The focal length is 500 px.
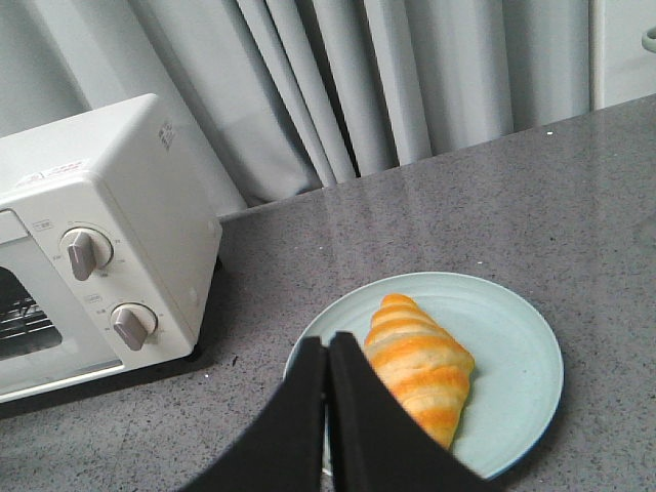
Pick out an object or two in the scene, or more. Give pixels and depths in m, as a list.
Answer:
- bread [420, 367]: 0.333 m
- pale green plate [513, 350]: 0.373 m

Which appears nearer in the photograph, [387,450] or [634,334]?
[387,450]

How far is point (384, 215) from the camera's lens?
1.940ft

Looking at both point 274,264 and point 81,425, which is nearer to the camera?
point 81,425

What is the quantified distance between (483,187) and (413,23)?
0.23 metres

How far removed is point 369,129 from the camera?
2.231 ft

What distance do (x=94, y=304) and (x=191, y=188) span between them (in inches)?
6.77

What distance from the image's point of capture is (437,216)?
1.834ft

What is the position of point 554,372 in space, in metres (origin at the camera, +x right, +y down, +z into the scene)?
(0.146, 0.090, 0.333)

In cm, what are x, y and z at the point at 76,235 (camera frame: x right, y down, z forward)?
(-18.3, 0.0, 36.1)

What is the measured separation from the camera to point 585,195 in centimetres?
51.6

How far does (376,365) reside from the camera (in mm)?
348

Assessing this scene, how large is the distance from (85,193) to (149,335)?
0.13m

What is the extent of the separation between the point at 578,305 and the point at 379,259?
19.2cm

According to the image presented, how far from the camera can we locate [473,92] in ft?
2.19

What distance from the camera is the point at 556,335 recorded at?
0.38m

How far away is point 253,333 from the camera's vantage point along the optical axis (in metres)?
0.48

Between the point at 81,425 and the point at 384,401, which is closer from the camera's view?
the point at 384,401
